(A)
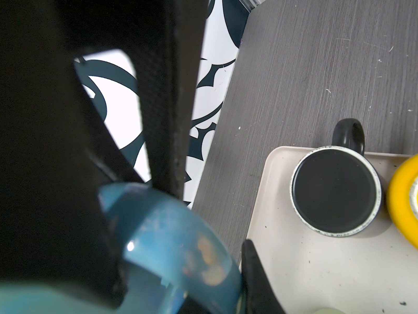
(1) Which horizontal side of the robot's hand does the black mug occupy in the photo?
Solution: right
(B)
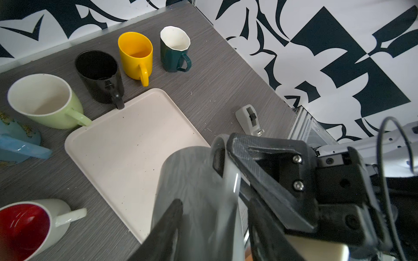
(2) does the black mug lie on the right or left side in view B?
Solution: left
